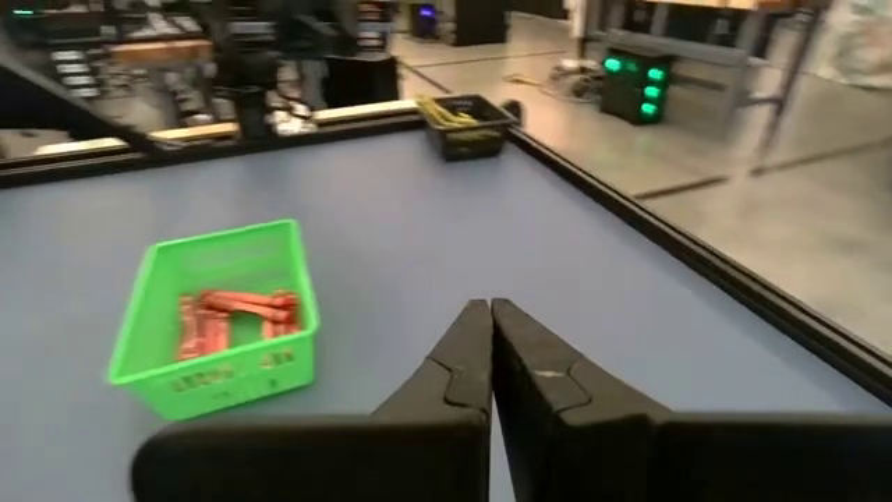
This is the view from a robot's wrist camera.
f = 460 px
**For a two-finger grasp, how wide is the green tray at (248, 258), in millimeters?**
118 millimeters

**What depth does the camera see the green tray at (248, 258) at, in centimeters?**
38 centimeters, roughly.

